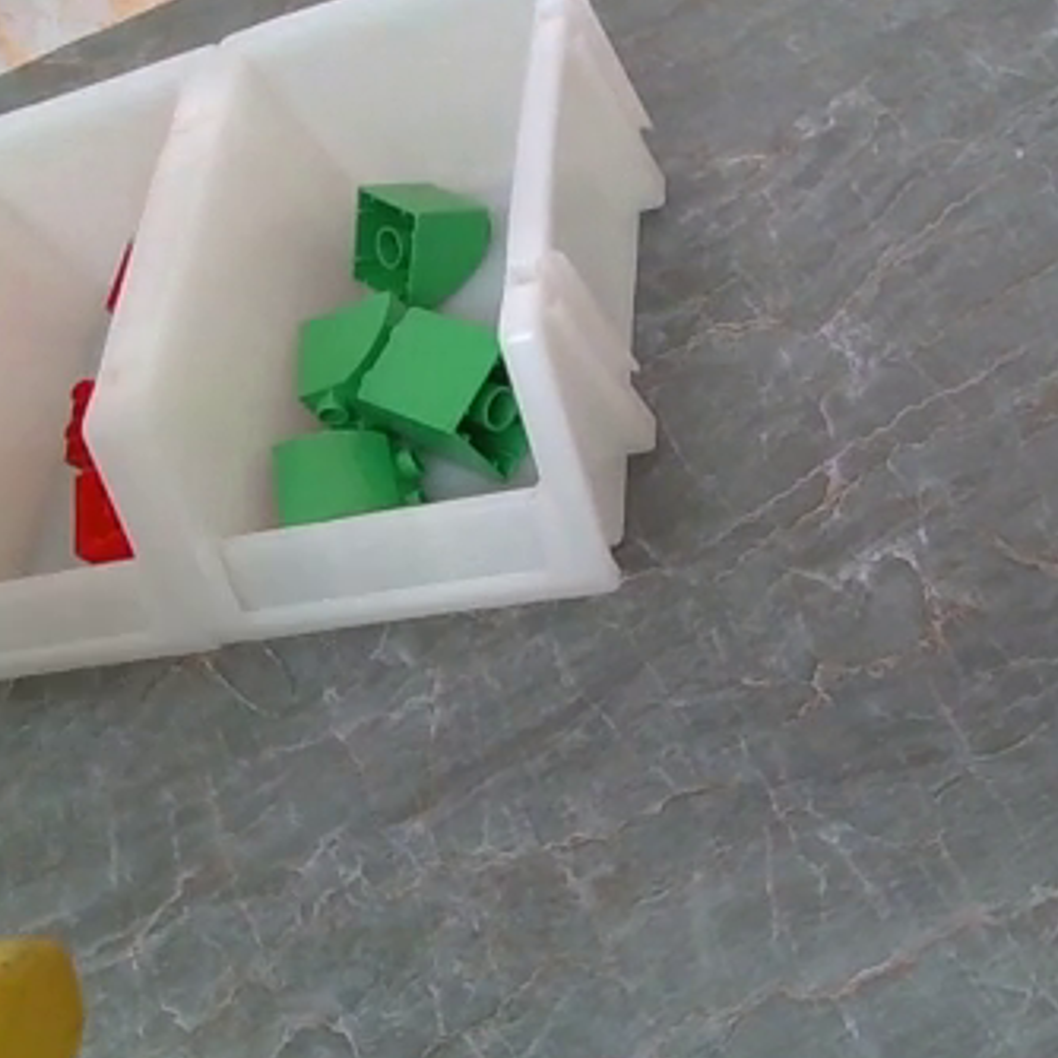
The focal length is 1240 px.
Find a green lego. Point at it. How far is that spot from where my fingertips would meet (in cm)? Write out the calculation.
Where the fingertips would meet: pixel (708, 1003), depth ≈ 9.3 cm
Green lego: pixel (419, 232), depth ≈ 38.5 cm
Ahead = object depth − fingertip depth = 38.5 − 9.3 = 29.2 cm
Right of the fingertips ≈ -8.9 cm
Down from the fingertips ≈ -13.0 cm
Total distance = √(ahead² + right² + down²) = √(29.2² + (-8.9)² + (-13.0)²) = 33.2 cm
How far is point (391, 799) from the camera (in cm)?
32.9
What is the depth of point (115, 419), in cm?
31.4
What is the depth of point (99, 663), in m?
0.354
